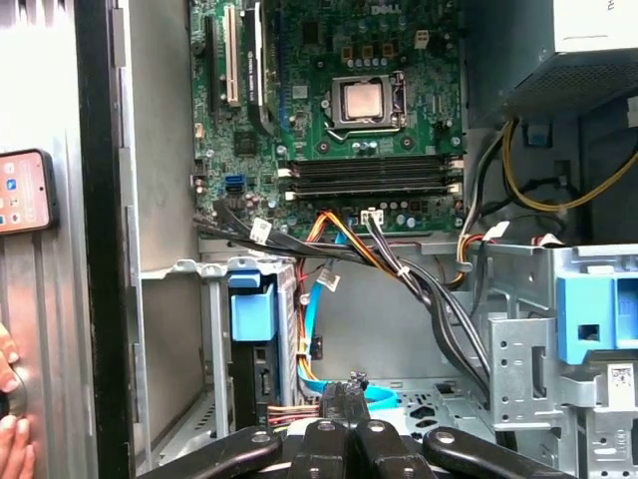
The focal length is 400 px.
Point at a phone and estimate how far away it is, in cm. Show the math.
Pixel: (24, 189)
Edge pixels: (28, 149), (28, 231)
Span in the image = 231 - 149 = 82 px
Real span ≈ 8.0 cm
Distance from the camera = focal length · real span / span in the image = 400 · 8.0 / 82 = 39.0 cm
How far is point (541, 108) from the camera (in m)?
0.311
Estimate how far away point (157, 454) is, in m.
0.244
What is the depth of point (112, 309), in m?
0.210
